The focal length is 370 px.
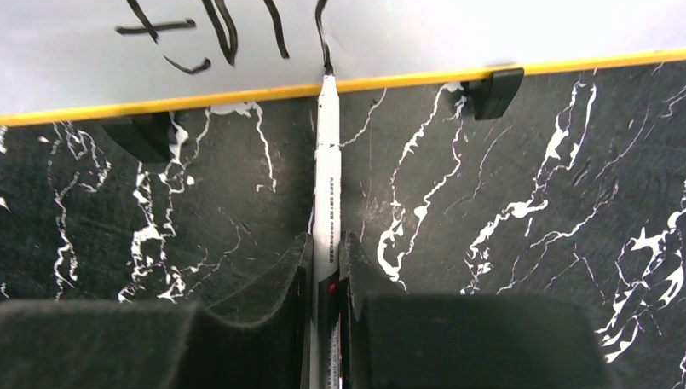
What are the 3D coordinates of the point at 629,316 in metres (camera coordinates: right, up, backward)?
(0.182, -0.078, -0.229)

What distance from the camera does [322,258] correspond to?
130 mm

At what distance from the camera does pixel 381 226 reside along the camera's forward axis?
0.203 m

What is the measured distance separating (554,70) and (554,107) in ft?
0.128

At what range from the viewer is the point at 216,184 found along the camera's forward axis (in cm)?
19.2

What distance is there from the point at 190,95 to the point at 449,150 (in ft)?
0.413

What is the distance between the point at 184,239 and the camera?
0.200 m

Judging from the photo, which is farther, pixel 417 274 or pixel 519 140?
pixel 417 274

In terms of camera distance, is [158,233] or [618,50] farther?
[158,233]

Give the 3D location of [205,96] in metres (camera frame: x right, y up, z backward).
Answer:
(-0.056, 0.040, -0.152)

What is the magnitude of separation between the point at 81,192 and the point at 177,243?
5.4 centimetres

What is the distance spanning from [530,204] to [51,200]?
25.6 cm

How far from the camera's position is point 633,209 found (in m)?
0.207

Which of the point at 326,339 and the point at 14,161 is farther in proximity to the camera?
the point at 14,161

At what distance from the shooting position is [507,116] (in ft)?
0.617

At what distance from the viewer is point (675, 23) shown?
0.135 metres

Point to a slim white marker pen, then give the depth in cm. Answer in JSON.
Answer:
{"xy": [326, 159], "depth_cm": 14.0}

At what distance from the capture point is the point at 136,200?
0.634 feet
